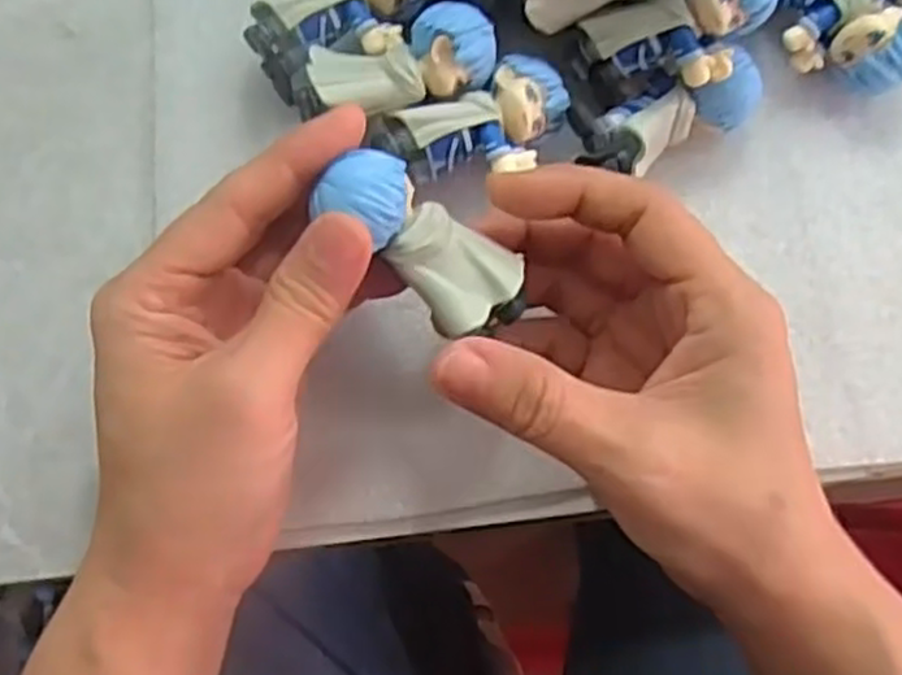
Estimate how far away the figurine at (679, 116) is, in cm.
29.7
